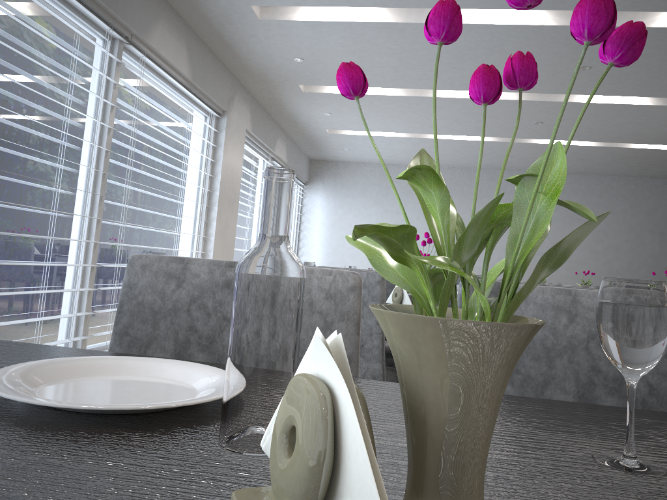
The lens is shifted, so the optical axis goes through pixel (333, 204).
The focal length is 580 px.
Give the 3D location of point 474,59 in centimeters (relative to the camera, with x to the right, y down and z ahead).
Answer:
(113, -117, 462)

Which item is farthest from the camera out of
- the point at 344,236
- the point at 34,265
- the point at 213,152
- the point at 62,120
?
the point at 344,236

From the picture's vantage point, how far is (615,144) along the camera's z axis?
712 cm

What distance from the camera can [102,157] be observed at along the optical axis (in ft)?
11.5

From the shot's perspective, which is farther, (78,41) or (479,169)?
(78,41)

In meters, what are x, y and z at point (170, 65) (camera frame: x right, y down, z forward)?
(-1.19, -1.02, 4.20)

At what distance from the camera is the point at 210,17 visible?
13.9 feet

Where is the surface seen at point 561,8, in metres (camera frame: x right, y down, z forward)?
(1.44, -1.24, 3.65)

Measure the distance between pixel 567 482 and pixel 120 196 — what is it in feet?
12.6

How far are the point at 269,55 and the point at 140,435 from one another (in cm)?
474

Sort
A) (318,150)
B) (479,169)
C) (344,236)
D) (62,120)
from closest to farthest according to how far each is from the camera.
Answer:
(479,169) < (62,120) < (318,150) < (344,236)

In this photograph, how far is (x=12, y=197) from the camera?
112 inches

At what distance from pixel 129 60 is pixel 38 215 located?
4.36ft

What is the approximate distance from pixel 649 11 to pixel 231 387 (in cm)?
403

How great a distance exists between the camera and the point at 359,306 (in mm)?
876

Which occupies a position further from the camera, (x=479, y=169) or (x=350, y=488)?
(x=479, y=169)

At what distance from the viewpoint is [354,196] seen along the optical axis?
9.46 meters

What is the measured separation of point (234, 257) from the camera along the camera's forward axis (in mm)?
6414

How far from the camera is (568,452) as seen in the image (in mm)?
452

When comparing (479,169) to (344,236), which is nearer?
(479,169)

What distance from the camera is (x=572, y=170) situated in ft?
28.9

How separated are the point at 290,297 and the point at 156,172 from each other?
13.8ft

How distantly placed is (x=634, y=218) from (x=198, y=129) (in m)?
6.95
